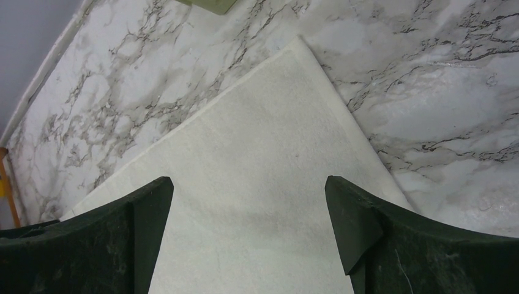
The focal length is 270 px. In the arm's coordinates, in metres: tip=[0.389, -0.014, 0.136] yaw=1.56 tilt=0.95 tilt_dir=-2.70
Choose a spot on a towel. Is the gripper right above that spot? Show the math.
Towel: at (249, 157)
Going straight down, the gripper lands at: (319, 161)
Error right in the picture ≈ -0.078 m
Error up in the picture ≈ 0.001 m
Picture right, in the arm's axes = (cos(yaw), sin(yaw)) = (cos(1.56), sin(1.56)) = (0.011, 1.000)
Picture up, in the arm's axes = (-sin(yaw), cos(yaw)) = (-1.000, 0.011)
Move = error right * picture right + error up * picture up = -0.078 * (0.011, 1.000) + 0.001 * (-1.000, 0.011) = (-0.002, -0.078) m
Goal = tip + move = (0.389, -0.014) + (-0.002, -0.078) = (0.387, -0.092) m
Distance to move = sqrt((-0.002)^2 + (-0.078)^2) = 0.078 m
Lined up (within 0.02 m)? 0.078 >= 0.02, so no
